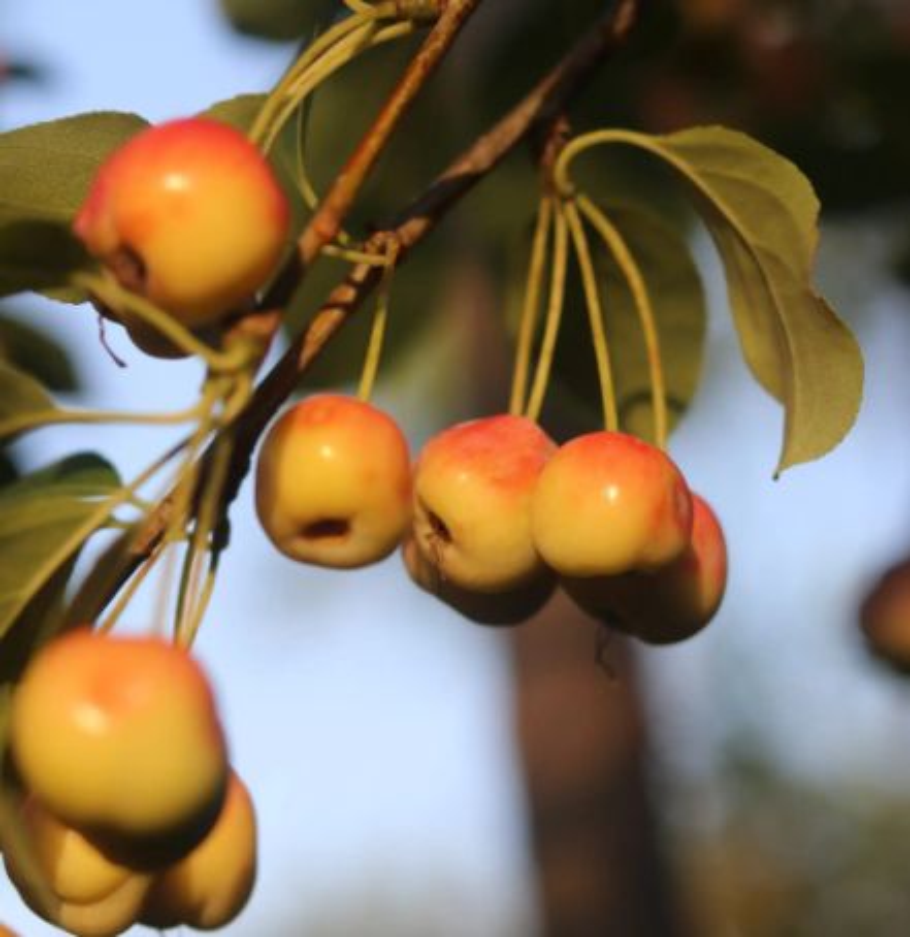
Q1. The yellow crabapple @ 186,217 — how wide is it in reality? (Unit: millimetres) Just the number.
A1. 23

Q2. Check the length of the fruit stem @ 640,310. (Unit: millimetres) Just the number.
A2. 39

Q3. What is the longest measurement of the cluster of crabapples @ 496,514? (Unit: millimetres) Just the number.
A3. 62

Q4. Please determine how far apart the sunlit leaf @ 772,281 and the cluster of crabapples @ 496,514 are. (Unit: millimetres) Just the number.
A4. 58

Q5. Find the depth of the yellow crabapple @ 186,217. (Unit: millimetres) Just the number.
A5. 316

